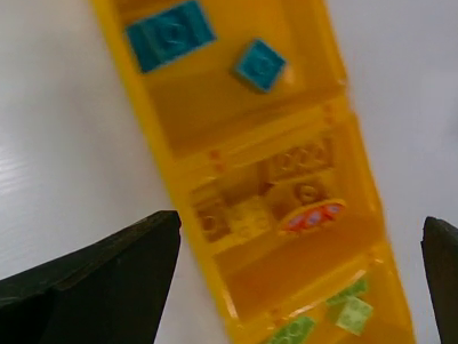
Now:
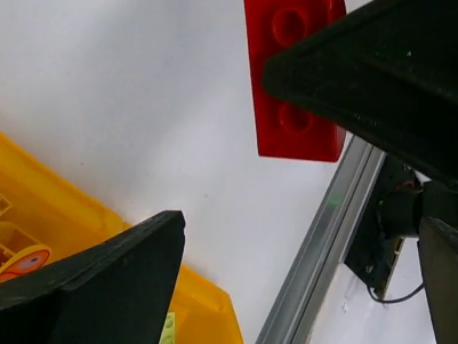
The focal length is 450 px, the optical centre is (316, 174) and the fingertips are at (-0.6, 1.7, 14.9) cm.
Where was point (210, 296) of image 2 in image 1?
[401, 311]
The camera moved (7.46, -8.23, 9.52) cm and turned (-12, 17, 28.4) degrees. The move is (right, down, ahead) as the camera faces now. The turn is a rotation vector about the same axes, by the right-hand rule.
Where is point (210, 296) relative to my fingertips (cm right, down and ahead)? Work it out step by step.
Match in image 1: (401, 311)
Lens distortion: small
Without the rotation = (401, 311) rotated by (12, -17, -28.4) degrees = (300, 192)
Disparity in y = 192 − 296 = -104 px
Pixels from centre = 192 − 174 = 18 px
Depth = (focal length × move down − pixels from centre × move ahead) / disparity = (450 × (-8.23) − 18 × 9.52) / (-104) = (-3703.5 − 171.36) / (-104) = -3874.86 / (-104) = 37.3 cm
Right of the camera = (x − centre x) × depth / focal length = (210 − 316) × 37.3 / 450 = -8.8 cm
Down from the camera = (y − centre y) × depth / focal length = (296 − 174) × 37.3 / 450 = 10.1 cm
Offset = (right, down, depth) − fingertips = (-8.8, 10.1, 37.3) − (-0.6, 1.7, 14.9) = (-8.2, 8.4, 22.4) cm
Between the fingers? no
